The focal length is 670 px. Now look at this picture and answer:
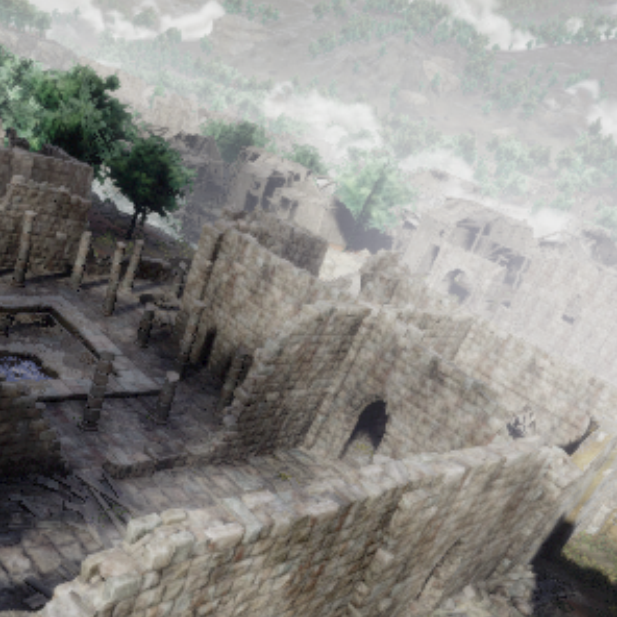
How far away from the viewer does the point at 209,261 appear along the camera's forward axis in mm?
34214

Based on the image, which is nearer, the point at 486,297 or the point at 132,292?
the point at 132,292

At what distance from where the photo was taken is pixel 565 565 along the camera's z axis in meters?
26.8

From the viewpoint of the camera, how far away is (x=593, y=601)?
25131 mm

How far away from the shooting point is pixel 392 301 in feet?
128

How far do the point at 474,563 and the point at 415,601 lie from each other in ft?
8.03

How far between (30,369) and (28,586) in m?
14.0

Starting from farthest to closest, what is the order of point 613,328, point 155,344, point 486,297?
point 486,297 → point 613,328 → point 155,344

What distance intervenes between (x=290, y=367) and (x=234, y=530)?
15932 mm

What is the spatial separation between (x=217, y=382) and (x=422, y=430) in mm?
11619

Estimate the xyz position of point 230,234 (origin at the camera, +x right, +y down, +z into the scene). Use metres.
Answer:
(-3.99, -3.41, 33.81)

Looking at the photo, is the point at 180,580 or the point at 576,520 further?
the point at 576,520

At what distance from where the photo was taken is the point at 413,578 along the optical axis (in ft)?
58.7

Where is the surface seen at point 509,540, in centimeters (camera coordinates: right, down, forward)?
(688, 807, 2272)

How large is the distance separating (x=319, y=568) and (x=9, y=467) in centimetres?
1071

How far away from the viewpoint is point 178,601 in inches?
401

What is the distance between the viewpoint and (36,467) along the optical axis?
19.4 metres

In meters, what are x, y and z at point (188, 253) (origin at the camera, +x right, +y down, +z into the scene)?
(-11.59, -4.87, 64.32)

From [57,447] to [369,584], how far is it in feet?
34.6

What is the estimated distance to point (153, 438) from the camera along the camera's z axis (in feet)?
84.3

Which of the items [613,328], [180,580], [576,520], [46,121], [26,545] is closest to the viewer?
[180,580]

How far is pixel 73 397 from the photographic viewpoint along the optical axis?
25938mm
